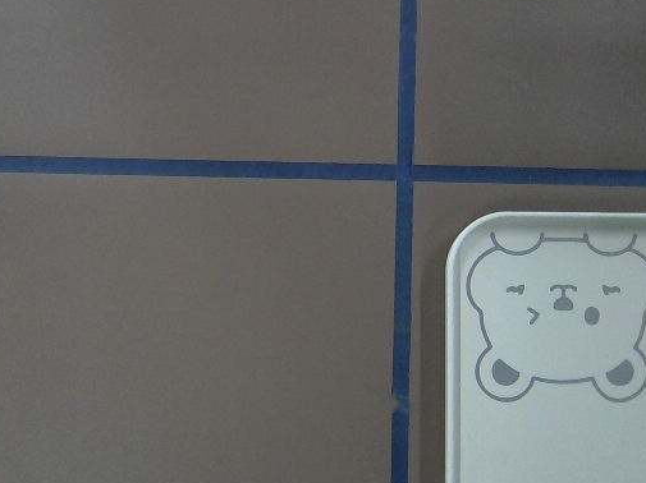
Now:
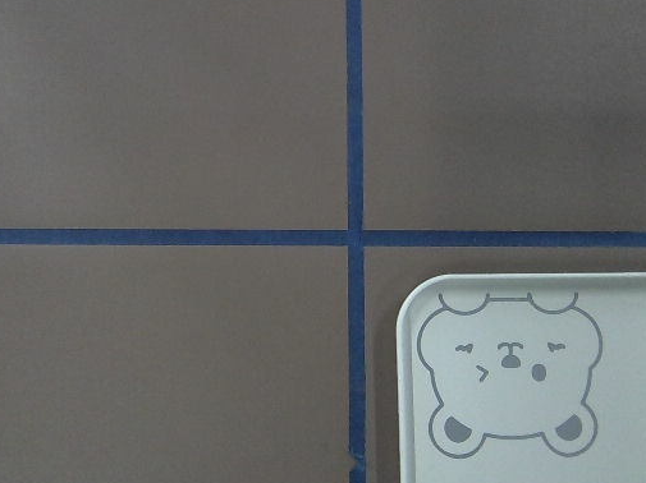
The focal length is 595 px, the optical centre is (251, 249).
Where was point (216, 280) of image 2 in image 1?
[258, 214]
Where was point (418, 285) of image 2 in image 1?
[471, 223]
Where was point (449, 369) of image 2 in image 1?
[499, 311]
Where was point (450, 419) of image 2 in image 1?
[498, 362]
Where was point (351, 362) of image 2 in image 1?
[396, 302]
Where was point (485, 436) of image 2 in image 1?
[533, 379]
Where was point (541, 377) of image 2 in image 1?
[594, 321]
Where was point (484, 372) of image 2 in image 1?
[535, 314]
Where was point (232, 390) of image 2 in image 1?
[272, 328]
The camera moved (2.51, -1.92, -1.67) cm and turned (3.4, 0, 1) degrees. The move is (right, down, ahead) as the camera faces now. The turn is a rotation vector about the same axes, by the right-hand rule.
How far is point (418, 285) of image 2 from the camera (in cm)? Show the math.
Same point in image 1: (471, 223)
Lens distortion: small
Without the rotation = (471, 223) rotated by (-3.4, 0, -1) degrees = (471, 254)
Disparity in x = 471 - 418 = 53 px
Pixels from centre = 471 - 251 = 220 px
Depth = (focal length · move right - pixels from centre · move ahead) / disparity = (595 · 2.51 - 220 · (-1.67)) / 53 = (1493.45 - (-367.4)) / 53 = 1860.85 / 53 = 35.1 cm
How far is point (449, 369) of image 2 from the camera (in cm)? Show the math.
Same point in image 1: (499, 311)
Lens distortion: small
Without the rotation = (499, 311) rotated by (-3.4, 0, -1) degrees = (502, 343)
Disparity in x = 502 - 449 = 53 px
Pixels from centre = 502 - 251 = 251 px
Depth = (focal length · move right - pixels from centre · move ahead) / disparity = (595 · 2.51 - 251 · (-1.67)) / 53 = (1493.45 - (-419.17)) / 53 = 1912.62 / 53 = 36.1 cm
